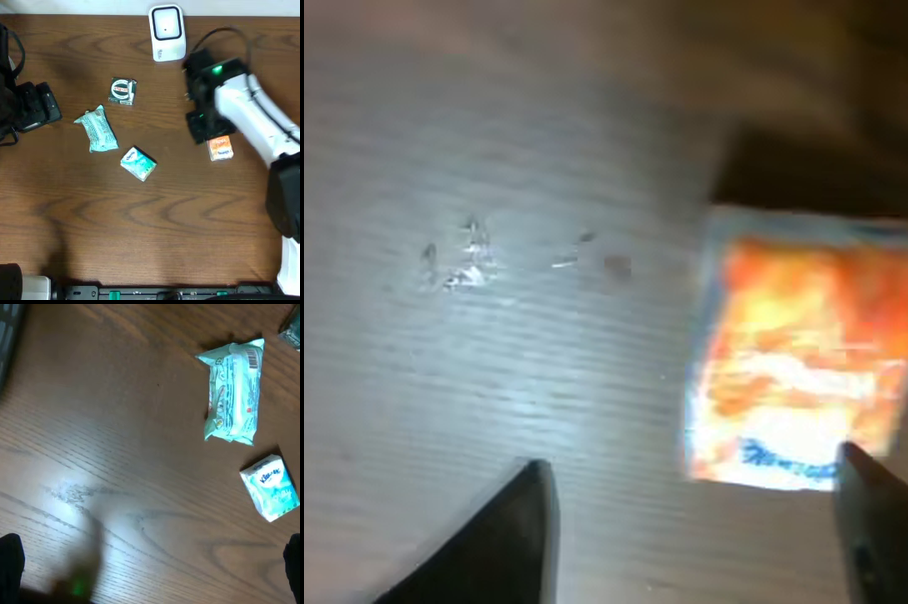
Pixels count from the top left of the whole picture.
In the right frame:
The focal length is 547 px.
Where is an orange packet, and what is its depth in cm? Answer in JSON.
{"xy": [819, 361], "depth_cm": 12.6}
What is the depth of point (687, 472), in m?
0.185
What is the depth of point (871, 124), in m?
0.135
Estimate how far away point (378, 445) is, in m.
0.171
